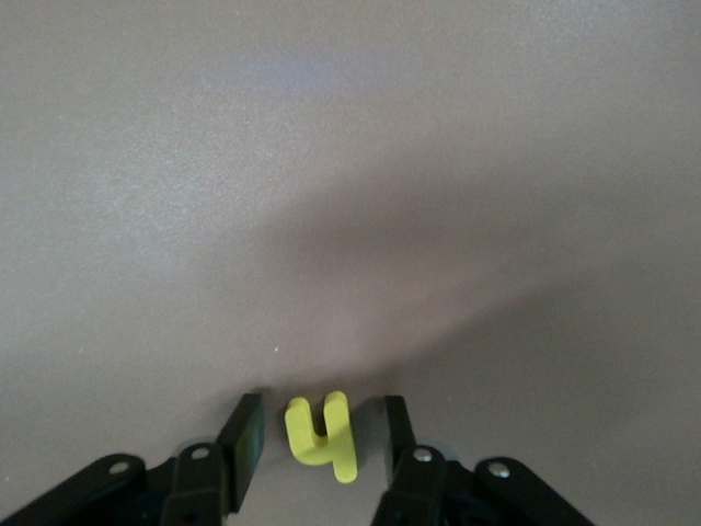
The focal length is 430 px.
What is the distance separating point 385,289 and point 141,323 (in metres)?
0.092

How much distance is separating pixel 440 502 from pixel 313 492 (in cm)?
9.1

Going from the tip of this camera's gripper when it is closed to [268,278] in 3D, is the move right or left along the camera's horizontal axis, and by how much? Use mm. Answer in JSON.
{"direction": "left", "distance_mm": 20}

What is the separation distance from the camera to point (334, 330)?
0.525ft

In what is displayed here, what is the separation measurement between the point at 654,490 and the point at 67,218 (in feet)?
0.827

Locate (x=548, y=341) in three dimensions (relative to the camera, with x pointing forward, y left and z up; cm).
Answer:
(16.2, -7.5, -2.9)

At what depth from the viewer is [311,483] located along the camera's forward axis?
16.9 cm

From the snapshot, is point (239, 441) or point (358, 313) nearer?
point (239, 441)

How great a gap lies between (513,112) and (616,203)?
0.051m

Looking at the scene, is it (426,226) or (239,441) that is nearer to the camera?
(239,441)

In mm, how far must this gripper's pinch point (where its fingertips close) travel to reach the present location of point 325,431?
5

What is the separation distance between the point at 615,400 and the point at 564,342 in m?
0.032

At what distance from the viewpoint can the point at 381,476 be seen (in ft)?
0.555

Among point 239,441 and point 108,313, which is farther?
point 108,313

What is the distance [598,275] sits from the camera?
15.8 centimetres

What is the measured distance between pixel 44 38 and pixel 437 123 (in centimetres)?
13.9

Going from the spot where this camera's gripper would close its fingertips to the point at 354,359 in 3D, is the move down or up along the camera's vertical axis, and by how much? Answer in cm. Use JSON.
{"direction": "up", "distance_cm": 2.3}

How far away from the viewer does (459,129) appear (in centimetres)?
15.0

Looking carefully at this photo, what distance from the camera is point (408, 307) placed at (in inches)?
6.27

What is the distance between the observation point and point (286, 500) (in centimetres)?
17.0

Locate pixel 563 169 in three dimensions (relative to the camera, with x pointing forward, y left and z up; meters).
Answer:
(0.153, -0.076, 0.035)

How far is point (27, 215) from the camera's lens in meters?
0.153

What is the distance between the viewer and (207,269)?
0.156m

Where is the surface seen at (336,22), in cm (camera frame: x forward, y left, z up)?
(14.5, 0.6, 8.3)

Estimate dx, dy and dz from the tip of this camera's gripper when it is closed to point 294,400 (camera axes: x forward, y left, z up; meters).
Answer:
(-0.001, 0.012, 0.008)
